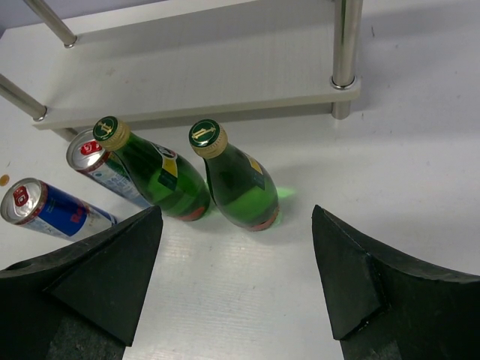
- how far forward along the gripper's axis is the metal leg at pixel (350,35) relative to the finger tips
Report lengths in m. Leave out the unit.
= 0.21
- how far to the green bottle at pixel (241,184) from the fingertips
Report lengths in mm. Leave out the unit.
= 119
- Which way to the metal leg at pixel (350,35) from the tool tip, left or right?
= right
